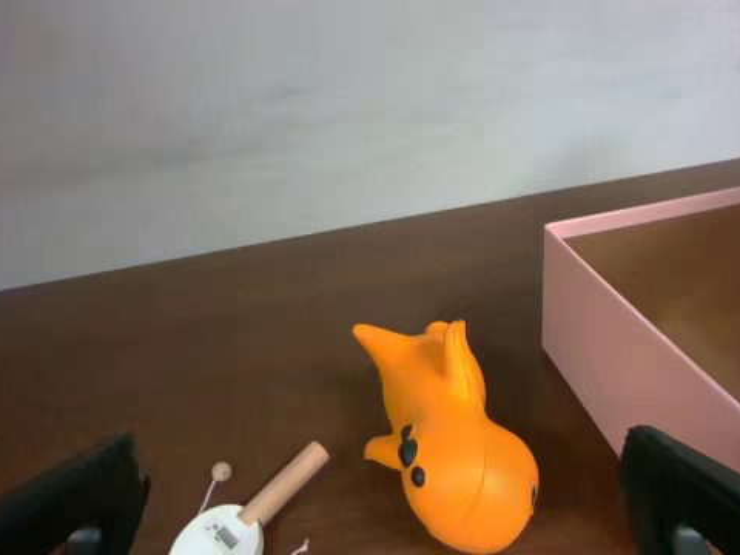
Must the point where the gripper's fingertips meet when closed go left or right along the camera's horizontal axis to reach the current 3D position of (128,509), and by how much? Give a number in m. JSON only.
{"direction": "left", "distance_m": 0.046}

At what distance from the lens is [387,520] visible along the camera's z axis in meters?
0.27

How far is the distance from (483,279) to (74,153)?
47.2 cm

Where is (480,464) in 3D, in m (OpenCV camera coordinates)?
(0.049, 0.083, 0.219)

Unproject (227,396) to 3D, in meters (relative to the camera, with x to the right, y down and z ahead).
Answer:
(-0.108, 0.091, 0.384)

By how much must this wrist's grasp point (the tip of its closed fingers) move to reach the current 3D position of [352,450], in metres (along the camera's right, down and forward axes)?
(-0.014, 0.076, 0.223)

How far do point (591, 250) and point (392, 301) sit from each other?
0.19m

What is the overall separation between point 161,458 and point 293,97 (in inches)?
15.52

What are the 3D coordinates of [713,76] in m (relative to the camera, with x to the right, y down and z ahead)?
(0.413, -0.243, 0.583)

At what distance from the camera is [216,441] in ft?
1.13

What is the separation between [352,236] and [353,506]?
0.37m

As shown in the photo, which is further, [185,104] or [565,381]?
[185,104]

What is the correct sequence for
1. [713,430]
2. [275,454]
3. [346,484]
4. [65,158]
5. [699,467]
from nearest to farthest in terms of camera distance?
[699,467] → [713,430] → [346,484] → [275,454] → [65,158]

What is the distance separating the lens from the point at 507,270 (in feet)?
1.56

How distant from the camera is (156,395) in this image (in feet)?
1.32

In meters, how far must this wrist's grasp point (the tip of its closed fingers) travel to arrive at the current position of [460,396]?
0.17

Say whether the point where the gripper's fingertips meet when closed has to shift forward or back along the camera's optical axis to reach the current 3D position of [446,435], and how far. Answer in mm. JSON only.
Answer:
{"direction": "forward", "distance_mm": 140}

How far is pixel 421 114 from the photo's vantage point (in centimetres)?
57.8

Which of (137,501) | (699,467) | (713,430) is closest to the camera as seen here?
(699,467)

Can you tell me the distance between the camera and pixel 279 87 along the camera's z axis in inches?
21.85

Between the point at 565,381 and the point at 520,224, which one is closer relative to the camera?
the point at 565,381

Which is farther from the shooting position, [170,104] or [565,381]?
[170,104]

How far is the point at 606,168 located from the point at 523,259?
23.4 cm

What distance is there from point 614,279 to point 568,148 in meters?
0.32

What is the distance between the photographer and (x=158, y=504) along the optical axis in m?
0.31

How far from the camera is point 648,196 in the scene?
56.8 centimetres

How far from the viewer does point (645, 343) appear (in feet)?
0.78
